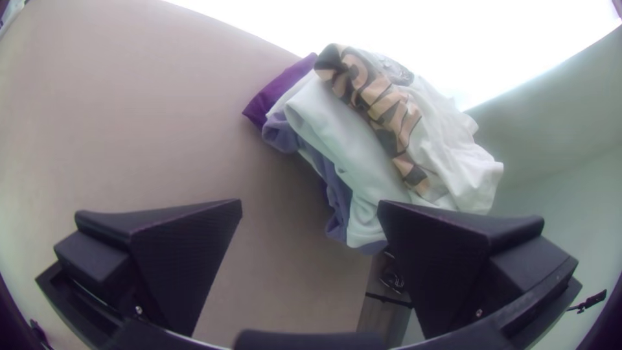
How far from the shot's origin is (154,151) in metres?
0.25

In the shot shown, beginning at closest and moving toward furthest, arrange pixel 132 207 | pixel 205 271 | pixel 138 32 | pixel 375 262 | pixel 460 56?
pixel 205 271, pixel 132 207, pixel 138 32, pixel 460 56, pixel 375 262

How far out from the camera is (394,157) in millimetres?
233

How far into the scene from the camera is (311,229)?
336 mm

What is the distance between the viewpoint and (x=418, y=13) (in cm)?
47.6

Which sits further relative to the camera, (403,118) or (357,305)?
(357,305)

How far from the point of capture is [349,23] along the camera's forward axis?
0.56m

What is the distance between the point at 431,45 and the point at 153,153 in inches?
28.20

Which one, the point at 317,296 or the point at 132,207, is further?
the point at 317,296

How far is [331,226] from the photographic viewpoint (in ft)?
0.97

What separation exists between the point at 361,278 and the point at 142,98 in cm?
47.7

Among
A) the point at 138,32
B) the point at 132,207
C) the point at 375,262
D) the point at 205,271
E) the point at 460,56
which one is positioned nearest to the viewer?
the point at 205,271

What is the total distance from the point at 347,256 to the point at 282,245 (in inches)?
4.83

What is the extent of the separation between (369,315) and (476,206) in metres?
1.51

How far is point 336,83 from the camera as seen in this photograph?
234mm

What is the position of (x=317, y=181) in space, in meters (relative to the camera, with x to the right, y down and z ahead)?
(0.009, 0.055, 0.365)

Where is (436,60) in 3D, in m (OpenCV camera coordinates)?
(0.388, -0.274, 0.576)

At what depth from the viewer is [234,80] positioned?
34.6 centimetres

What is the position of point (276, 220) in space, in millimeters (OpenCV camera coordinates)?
(-52, 106, 314)

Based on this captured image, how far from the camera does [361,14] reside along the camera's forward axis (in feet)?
1.72

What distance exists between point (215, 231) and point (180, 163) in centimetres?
23.8

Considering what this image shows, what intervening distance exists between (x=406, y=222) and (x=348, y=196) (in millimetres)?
175

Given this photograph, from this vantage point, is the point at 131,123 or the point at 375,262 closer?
the point at 131,123
